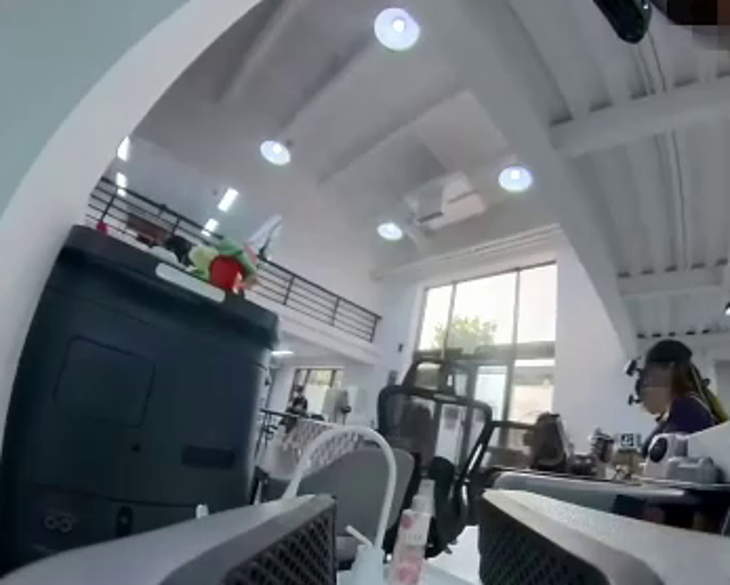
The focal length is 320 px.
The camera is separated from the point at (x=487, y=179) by 5.12m.
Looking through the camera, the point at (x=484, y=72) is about 1.27m away.
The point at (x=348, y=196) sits 6.53m from the camera.
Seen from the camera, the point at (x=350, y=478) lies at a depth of 0.76m.
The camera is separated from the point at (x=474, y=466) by 1.37m.
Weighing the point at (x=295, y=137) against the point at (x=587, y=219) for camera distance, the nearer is the point at (x=587, y=219).
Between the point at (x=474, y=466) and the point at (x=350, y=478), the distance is 0.92m.
